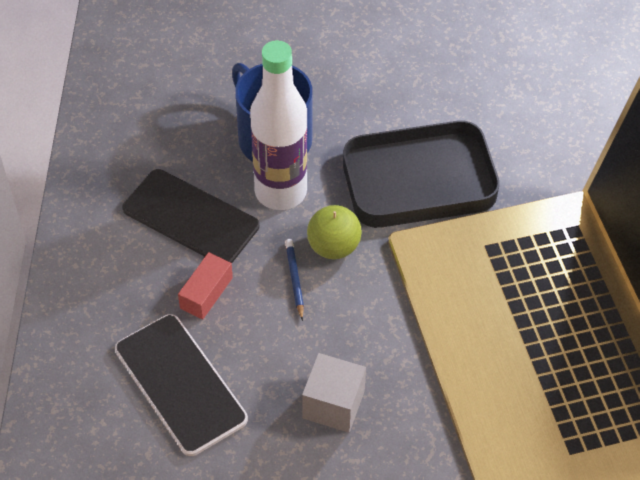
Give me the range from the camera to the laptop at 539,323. 1.45 metres.
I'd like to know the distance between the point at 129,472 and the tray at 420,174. 0.48 metres.
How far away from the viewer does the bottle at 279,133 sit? 1.43 metres.
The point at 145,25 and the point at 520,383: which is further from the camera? The point at 145,25.
